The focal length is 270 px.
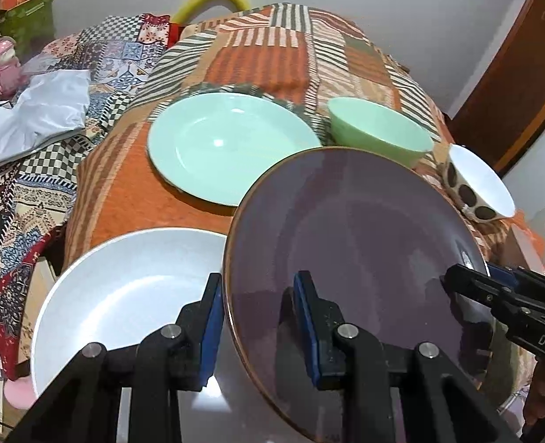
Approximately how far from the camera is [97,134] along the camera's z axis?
0.458 m

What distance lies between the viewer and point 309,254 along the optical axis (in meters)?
0.138

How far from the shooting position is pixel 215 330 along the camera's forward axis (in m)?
0.089

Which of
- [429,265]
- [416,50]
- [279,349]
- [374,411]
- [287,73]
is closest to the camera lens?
[374,411]

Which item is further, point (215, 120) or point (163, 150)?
point (215, 120)

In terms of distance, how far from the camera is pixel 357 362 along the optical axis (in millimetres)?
63

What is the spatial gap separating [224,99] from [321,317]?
30.3 centimetres

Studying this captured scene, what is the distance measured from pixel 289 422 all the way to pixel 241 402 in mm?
68

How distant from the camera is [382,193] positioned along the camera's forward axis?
0.173m

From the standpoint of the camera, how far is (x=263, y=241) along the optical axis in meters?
0.129

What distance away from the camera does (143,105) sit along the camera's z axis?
0.366 m

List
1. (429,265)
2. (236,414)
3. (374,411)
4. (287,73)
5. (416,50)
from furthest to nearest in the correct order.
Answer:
(416,50)
(287,73)
(429,265)
(236,414)
(374,411)

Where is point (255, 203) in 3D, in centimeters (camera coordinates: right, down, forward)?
(-0.8, -0.9, 13.6)

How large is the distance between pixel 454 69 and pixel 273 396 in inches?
98.68

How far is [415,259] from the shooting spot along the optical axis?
0.524ft

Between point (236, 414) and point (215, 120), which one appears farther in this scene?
point (215, 120)

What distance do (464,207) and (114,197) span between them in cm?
39.7

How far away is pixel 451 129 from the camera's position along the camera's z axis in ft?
6.544

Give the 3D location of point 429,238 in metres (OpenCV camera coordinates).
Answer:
(0.112, 0.013, 0.170)

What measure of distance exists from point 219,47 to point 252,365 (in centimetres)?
54.8

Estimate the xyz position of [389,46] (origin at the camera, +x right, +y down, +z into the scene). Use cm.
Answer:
(81.7, -119.0, 144.3)

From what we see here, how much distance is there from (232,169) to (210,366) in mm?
206
